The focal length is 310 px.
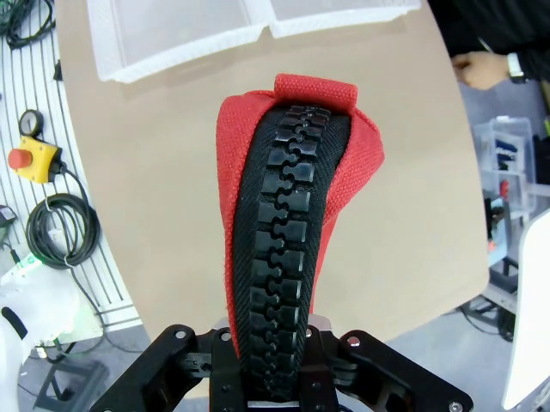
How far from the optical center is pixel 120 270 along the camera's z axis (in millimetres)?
417

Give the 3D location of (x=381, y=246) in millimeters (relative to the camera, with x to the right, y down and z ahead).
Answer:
(160, 52, 452)

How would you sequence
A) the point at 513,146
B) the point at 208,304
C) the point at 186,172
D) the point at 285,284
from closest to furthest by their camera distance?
the point at 285,284
the point at 186,172
the point at 208,304
the point at 513,146

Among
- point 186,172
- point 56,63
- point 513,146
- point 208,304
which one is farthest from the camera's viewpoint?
point 513,146

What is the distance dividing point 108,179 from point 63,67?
0.648 ft

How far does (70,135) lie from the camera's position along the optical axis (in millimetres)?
500

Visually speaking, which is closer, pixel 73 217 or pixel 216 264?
pixel 216 264

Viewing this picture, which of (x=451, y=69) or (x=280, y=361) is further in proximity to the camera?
(x=451, y=69)

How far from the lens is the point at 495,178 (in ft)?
4.479

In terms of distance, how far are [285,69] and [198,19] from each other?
0.477ft

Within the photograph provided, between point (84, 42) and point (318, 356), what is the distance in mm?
500

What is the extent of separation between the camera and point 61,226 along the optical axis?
0.512 meters

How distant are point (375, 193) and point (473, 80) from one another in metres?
0.356

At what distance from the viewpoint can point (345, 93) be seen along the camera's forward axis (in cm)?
9.2

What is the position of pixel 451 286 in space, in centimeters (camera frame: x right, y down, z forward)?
(31.1, 13.1, 48.0)

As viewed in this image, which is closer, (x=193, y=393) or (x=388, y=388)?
(x=388, y=388)

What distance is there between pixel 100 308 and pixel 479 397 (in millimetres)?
2527

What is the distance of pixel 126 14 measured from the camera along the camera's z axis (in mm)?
356

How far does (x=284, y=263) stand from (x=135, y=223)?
390 mm

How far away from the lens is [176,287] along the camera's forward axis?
42.9 cm

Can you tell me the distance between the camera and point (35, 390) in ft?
4.241

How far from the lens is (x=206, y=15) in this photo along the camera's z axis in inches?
14.59

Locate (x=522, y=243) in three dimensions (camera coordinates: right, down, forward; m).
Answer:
(0.509, 0.064, 0.496)
